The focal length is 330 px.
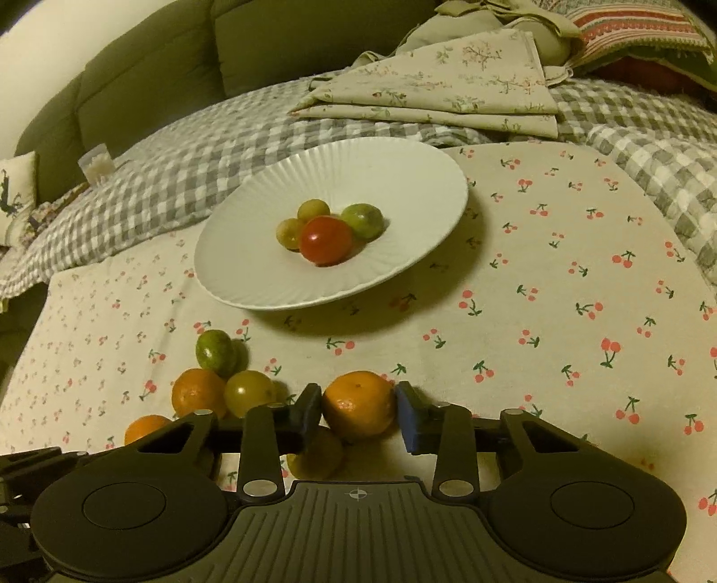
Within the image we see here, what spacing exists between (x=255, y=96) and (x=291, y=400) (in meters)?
0.69

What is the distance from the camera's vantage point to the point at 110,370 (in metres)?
0.24

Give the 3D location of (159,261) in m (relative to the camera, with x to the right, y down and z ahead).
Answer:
(-0.225, -0.055, 0.325)

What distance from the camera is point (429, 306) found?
203 mm

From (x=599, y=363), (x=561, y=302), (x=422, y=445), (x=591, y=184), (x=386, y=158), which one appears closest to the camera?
(x=422, y=445)

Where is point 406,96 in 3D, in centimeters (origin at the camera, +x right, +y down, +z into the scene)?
(5.0, -22.8, 30.1)

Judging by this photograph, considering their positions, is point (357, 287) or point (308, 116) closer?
point (357, 287)

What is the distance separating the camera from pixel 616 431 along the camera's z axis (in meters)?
0.12

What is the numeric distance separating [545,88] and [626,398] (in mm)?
326

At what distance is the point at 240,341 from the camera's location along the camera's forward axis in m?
0.22

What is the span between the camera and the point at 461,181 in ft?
0.70

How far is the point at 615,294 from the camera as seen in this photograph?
159 mm

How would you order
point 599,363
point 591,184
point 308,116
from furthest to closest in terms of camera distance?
point 308,116 > point 591,184 > point 599,363

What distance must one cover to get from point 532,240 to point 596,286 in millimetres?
59

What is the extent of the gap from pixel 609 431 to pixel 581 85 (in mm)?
429

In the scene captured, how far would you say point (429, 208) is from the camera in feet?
0.74

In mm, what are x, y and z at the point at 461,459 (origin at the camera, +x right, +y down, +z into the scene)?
(23, 34, 68)

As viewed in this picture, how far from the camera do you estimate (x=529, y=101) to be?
0.27 m

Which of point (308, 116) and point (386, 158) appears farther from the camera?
point (308, 116)

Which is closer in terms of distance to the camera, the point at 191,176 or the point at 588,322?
the point at 588,322

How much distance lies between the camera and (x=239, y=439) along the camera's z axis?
0.09 m

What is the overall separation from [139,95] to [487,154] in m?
0.98

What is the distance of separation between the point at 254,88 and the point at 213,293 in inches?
29.02
